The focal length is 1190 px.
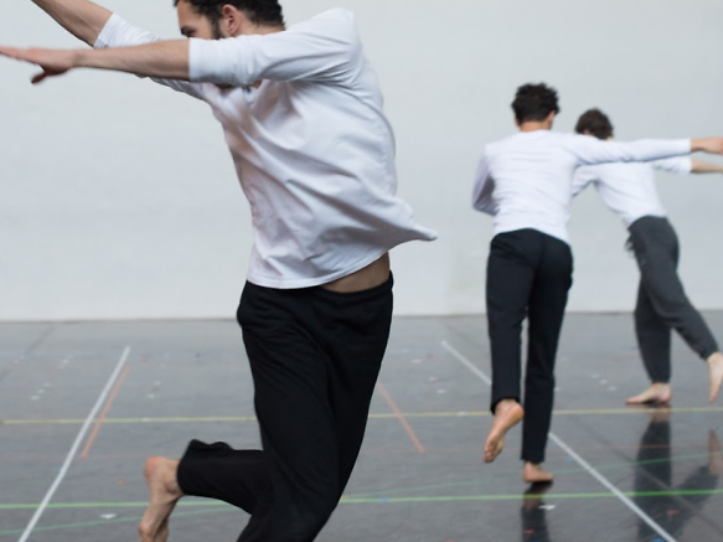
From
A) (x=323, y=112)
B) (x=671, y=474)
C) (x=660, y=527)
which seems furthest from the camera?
(x=671, y=474)

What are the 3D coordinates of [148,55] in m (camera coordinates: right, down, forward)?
(-0.41, -0.42, 2.28)

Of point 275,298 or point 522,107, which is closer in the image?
point 275,298

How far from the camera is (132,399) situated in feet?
21.8

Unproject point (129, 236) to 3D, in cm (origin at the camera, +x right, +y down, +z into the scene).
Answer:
(-211, -32, 1076)

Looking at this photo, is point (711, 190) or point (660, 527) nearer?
point (660, 527)

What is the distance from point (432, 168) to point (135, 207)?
272 centimetres

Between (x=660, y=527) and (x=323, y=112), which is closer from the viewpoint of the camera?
(x=323, y=112)

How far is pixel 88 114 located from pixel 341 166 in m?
8.51

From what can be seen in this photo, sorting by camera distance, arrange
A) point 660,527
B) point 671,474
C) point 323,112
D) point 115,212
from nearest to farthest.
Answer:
point 323,112 → point 660,527 → point 671,474 → point 115,212

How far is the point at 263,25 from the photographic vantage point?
260 centimetres

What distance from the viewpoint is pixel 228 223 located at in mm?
10819

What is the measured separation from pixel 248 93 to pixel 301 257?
377 millimetres

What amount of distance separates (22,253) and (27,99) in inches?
54.3

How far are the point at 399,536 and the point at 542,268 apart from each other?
1.25 m

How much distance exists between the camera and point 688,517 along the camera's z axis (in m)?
4.18

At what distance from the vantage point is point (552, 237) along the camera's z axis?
15.3 feet

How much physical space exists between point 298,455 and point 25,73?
28.7 ft

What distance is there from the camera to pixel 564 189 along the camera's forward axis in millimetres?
4745

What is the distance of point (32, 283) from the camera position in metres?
10.7

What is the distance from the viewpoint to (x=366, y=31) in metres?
10.7

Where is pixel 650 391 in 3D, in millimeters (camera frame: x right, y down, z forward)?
(1542, 642, 6356)

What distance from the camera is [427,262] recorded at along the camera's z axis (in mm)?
10941
